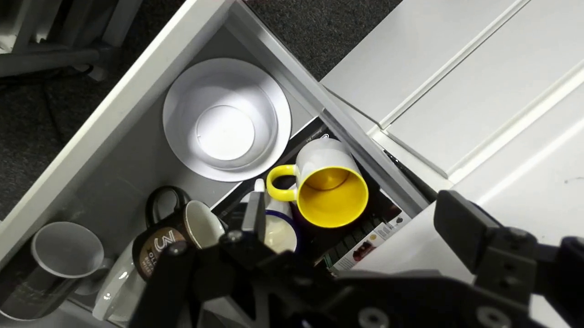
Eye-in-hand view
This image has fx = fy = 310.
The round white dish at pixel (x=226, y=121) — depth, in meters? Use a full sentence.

The range from the camera to the round white dish at pixel (x=226, y=121) is 0.369 meters.

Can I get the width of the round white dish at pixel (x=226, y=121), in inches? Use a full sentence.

The width of the round white dish at pixel (x=226, y=121) is 6.5 inches.

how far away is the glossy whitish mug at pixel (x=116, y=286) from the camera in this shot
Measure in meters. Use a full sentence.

Measured from the camera, the glossy whitish mug at pixel (x=116, y=286) is 0.402 meters away.

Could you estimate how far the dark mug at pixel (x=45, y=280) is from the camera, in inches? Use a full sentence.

The distance from the camera to the dark mug at pixel (x=45, y=280) is 15.0 inches.

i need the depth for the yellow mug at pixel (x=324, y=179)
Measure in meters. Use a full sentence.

The z-distance from the camera to the yellow mug at pixel (x=324, y=179) is 0.440 meters.

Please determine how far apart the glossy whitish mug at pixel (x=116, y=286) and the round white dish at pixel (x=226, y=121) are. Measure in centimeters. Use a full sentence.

The distance of the glossy whitish mug at pixel (x=116, y=286) from the round white dish at pixel (x=226, y=121) is about 25.8 centimeters.

